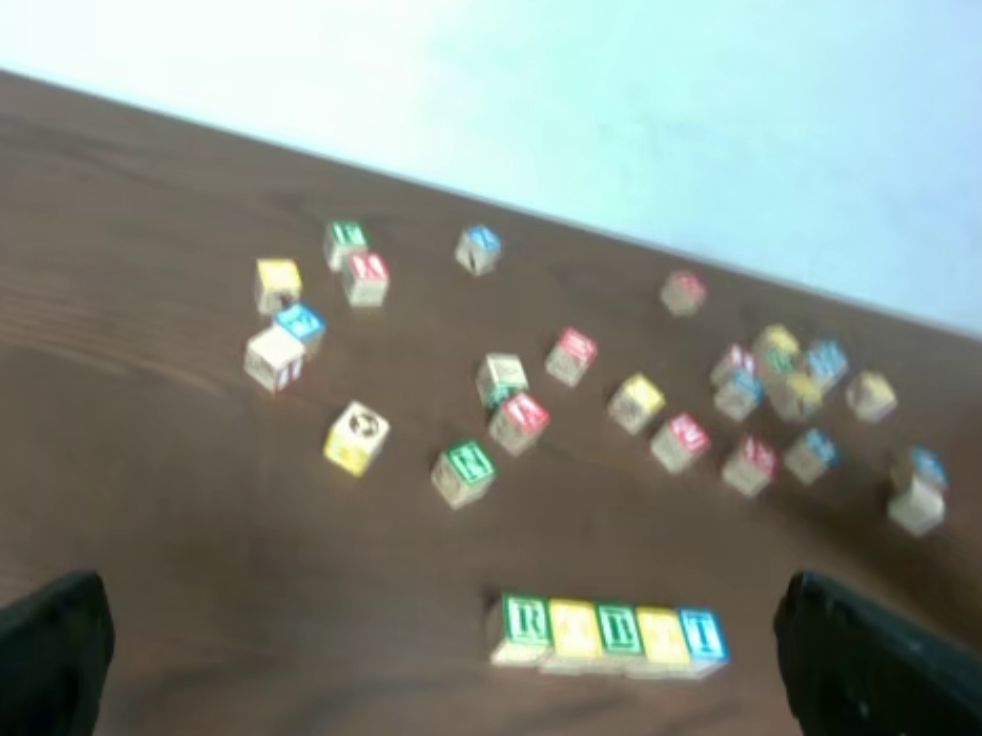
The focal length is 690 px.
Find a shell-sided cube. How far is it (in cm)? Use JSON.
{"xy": [636, 402], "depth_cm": 56.9}
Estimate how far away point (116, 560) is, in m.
0.380
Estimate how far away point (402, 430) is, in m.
0.507
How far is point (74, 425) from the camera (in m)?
0.428
